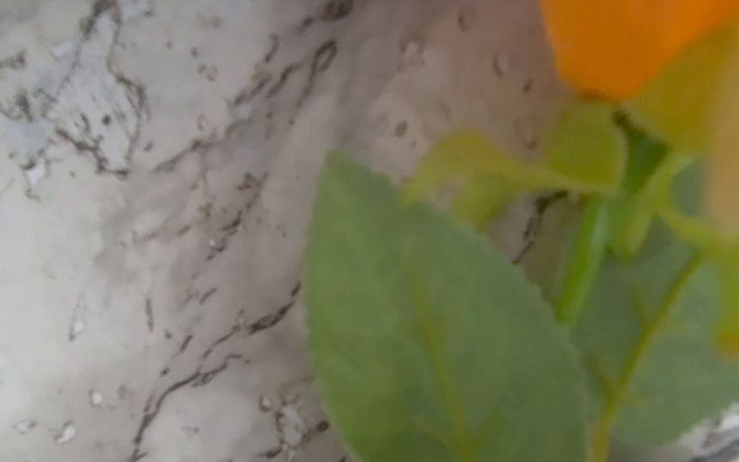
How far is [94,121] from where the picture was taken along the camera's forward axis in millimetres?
97

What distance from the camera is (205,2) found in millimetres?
93

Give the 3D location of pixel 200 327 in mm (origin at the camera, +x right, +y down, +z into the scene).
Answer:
(-29, 16, 95)

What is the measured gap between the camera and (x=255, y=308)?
0.093 m

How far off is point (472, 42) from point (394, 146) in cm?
1.8

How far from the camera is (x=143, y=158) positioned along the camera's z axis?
0.096 meters

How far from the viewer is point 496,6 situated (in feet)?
0.278

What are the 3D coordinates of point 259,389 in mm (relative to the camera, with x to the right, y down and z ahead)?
(-19, 26, 93)

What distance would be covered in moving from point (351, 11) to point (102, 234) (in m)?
0.055

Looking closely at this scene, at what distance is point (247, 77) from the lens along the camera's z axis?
0.303ft

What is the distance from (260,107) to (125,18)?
2.6cm

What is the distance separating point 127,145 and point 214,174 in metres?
0.016

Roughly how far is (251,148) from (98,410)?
5.3 centimetres

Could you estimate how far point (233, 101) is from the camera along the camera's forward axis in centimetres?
9.3

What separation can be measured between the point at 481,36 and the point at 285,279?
47mm

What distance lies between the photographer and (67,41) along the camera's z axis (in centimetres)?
9.8

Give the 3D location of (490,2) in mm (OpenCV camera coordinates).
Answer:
(18, -31, 85)

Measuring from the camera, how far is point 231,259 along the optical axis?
0.094 metres
